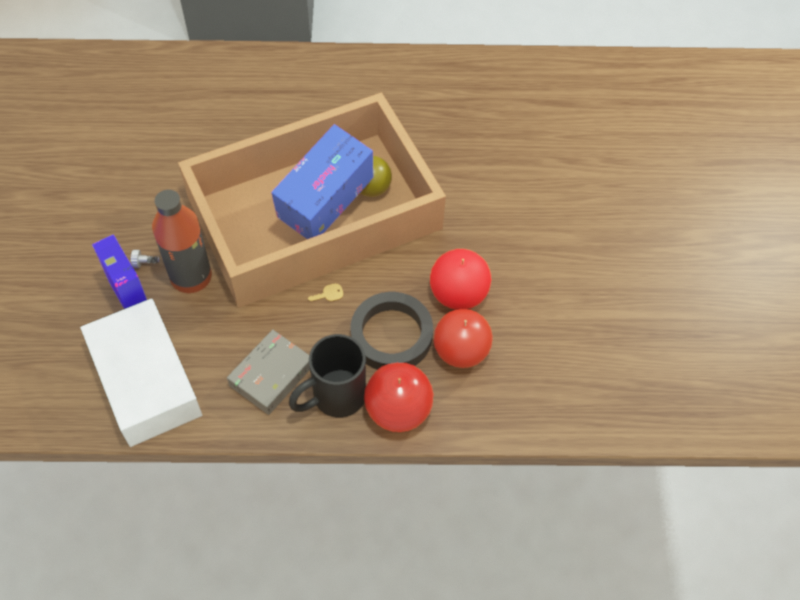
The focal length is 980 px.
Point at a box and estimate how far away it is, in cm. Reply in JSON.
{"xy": [270, 372], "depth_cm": 120.6}
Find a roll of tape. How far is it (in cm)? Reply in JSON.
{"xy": [399, 305], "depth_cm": 126.9}
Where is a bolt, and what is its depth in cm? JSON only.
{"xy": [142, 259], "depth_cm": 129.9}
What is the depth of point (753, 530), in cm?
203.9
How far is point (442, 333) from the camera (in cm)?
120.2
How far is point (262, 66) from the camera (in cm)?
150.2
